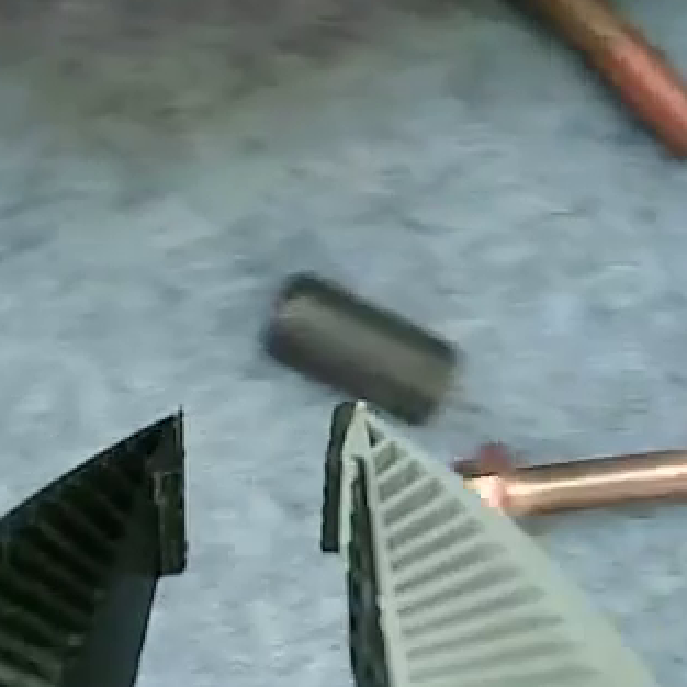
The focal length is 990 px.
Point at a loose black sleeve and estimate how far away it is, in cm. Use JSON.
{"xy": [363, 350], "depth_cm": 17.4}
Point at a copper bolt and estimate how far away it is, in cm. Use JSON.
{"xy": [661, 477], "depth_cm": 18.8}
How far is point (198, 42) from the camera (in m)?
0.166
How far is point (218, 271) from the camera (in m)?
0.181
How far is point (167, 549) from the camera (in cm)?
11.6
